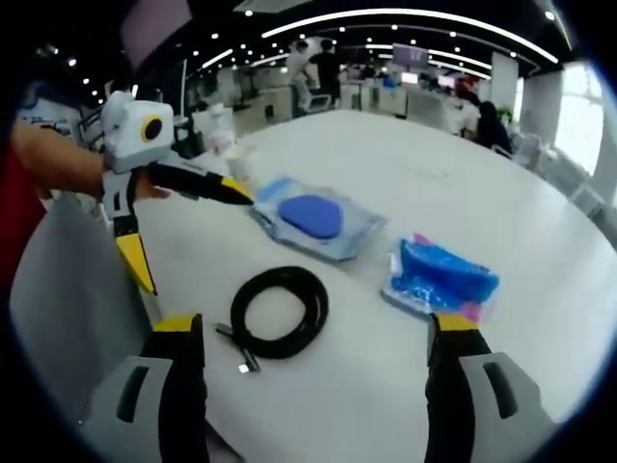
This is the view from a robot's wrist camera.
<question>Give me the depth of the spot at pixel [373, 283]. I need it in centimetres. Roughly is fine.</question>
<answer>Estimated at 22 cm.</answer>
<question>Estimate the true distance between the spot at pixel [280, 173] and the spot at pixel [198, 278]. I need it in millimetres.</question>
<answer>About 294 mm, straight-line.</answer>
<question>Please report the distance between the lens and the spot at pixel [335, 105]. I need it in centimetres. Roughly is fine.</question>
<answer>Its depth is about 286 cm.</answer>
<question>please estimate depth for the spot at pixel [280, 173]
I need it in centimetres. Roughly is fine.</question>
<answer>Roughly 45 cm.</answer>
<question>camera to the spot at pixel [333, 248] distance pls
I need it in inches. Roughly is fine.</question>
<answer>The camera is 10 in from the spot at pixel [333, 248].</answer>
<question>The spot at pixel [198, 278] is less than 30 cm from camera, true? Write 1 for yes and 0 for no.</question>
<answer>1</answer>
